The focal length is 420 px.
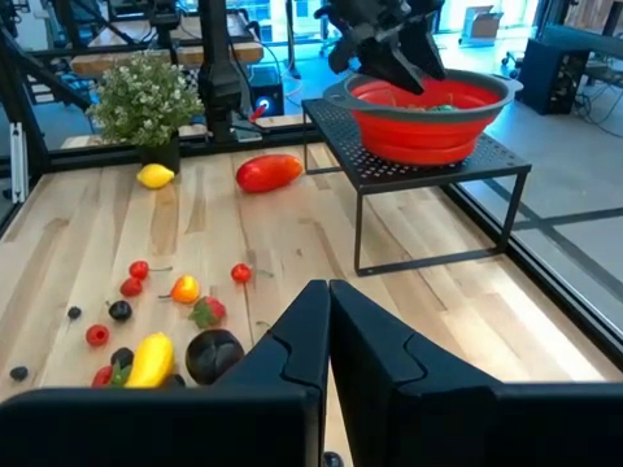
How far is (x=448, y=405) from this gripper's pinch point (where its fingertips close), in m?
0.066

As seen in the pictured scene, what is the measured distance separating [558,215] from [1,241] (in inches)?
88.57

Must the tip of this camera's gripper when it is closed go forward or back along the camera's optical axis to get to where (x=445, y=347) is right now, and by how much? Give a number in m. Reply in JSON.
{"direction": "forward", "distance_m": 0.347}

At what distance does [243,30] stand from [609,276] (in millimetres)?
1910

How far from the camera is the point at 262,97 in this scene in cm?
243.2

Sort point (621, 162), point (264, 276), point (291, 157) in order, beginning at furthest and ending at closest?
point (621, 162) > point (291, 157) > point (264, 276)

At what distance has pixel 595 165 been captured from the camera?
2.537 metres

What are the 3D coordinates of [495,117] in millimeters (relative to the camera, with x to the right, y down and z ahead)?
(197, -125, 462)

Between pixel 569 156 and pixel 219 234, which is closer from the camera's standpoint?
pixel 219 234

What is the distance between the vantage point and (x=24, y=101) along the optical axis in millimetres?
732

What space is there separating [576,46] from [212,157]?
299.6cm

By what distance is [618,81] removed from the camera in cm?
279.2

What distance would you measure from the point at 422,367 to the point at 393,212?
0.630 m

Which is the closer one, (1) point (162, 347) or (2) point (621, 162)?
(1) point (162, 347)

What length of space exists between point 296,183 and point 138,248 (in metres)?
0.299

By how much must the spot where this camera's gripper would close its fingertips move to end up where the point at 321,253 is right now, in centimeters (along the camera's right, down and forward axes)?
(0.7, 0.9, 48.3)

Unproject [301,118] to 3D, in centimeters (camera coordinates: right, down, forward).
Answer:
(-2.4, -27.0, 99.3)

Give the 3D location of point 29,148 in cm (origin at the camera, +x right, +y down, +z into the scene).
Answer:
(-53.5, -16.1, 77.2)

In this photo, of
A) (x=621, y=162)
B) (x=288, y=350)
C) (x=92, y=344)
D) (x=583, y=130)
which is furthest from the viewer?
(x=583, y=130)

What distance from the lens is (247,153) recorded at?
0.879 m

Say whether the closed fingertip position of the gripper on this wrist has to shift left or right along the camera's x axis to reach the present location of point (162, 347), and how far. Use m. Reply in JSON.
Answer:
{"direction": "left", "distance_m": 0.157}

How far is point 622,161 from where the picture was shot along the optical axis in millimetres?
2577

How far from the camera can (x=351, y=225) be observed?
651 millimetres

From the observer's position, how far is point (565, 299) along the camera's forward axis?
49.7 cm

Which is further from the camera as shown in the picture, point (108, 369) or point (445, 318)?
point (445, 318)

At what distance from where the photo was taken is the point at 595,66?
2.947 m

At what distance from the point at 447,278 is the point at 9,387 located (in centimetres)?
50.8
